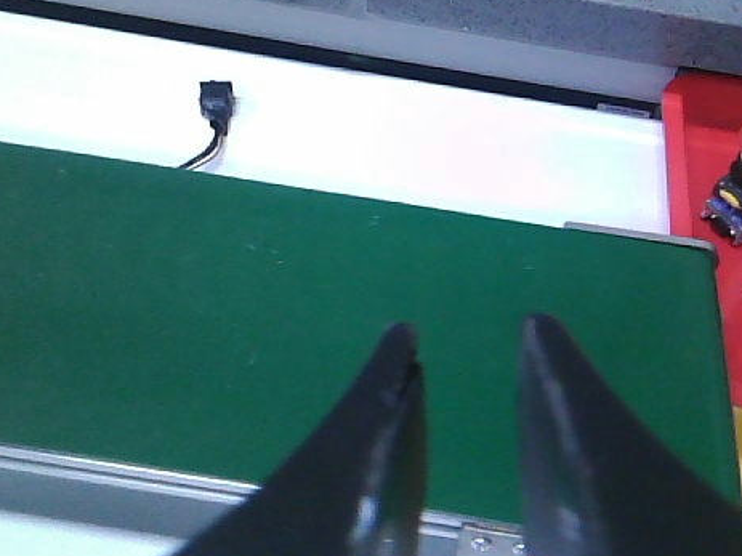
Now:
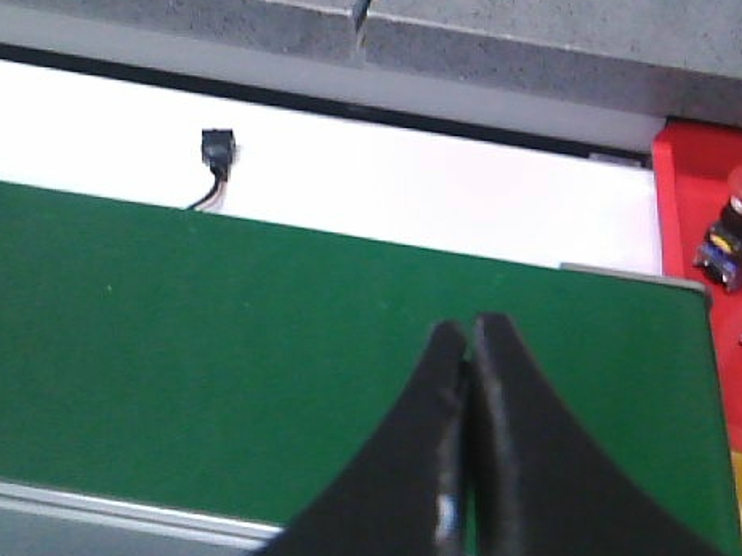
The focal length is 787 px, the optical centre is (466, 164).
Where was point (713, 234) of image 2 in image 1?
[722, 189]
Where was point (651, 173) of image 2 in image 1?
[660, 124]
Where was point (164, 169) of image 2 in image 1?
[163, 123]
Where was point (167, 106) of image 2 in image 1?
[165, 57]
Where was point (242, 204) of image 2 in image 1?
[243, 159]
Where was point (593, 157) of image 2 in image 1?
[602, 108]
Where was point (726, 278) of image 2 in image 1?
[734, 231]
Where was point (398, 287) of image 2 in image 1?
[399, 248]
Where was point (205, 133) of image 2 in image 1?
[203, 85]
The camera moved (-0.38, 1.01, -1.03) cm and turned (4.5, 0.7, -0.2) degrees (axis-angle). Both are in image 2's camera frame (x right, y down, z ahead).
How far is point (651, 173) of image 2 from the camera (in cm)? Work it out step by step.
Same point in image 1: (660, 124)
Lens distortion: small
With the camera's turn undone = (660, 124) rotated by (-4.5, -0.7, 0.2) degrees = (650, 187)
Shift in y = 187 − 173 = 14 px
Pixels from centre = 187 − 164 = 23 px
Depth = (focal length × move down − pixels from centre × move ahead) / shift = (787 × 1.01 − 23 × (-1.03)) / 14 = (794.87 − (-23.69)) / 14 = 818.56 / 14 = 58.5 cm
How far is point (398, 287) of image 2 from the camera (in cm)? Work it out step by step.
Same point in image 1: (399, 248)
Lens distortion: small
With the camera's turn undone = (399, 248) rotated by (-4.5, -0.7, 0.2) degrees = (388, 311)
Shift in y = 311 − 287 = 24 px
Pixels from centre = 311 − 164 = 147 px
Depth = (focal length × move down − pixels from centre × move ahead) / shift = (787 × 1.01 − 147 × (-1.03)) / 24 = (794.87 − (-151.41)) / 24 = 946.28 / 24 = 39.4 cm
